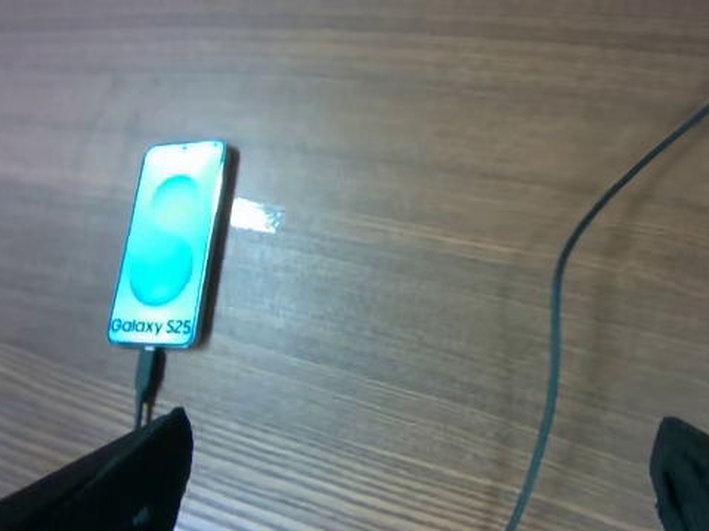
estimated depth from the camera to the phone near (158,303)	31.1 centimeters
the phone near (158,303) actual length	14.1 centimeters
